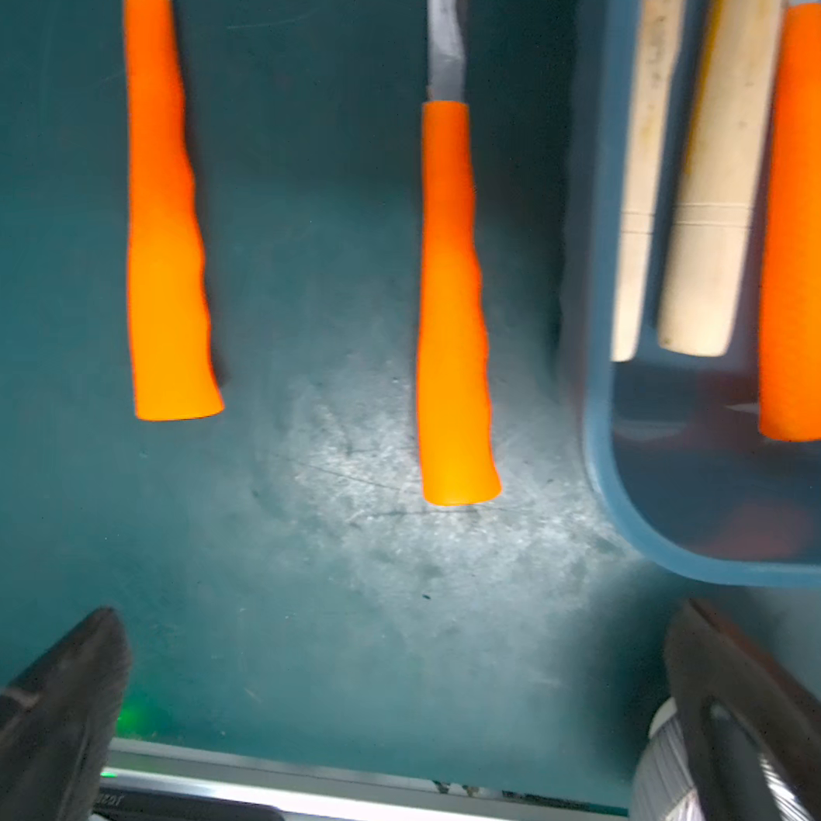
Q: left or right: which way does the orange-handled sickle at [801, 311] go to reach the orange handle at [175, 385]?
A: left
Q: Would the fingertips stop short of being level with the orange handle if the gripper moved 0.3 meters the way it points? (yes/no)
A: no
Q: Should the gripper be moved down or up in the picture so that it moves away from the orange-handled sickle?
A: down
